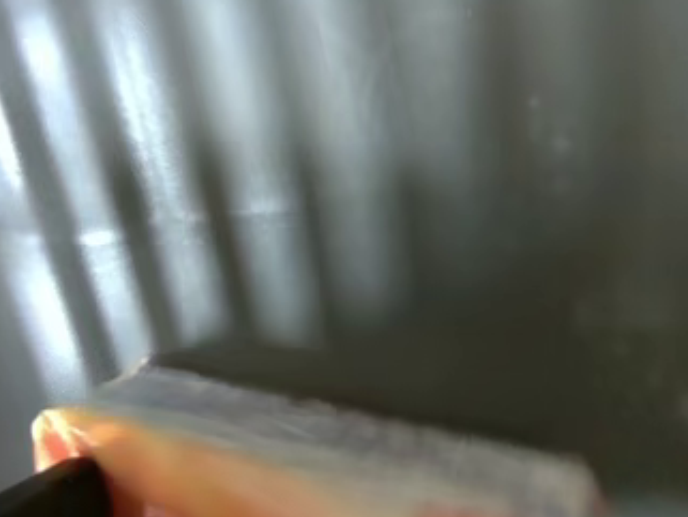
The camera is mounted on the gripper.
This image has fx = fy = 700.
Pixel (157, 209) lies at roughly 0.110 m from the camera.
Taking depth into account, pixel (506, 340) and pixel (644, 327) are 0.019 m apart.
The scene depth at pixel (46, 91) is 0.110 m.
Measured from the camera, pixel (506, 340) is 0.099 m away.
As for pixel (644, 327) and pixel (3, 187), the farther away is pixel (3, 187).
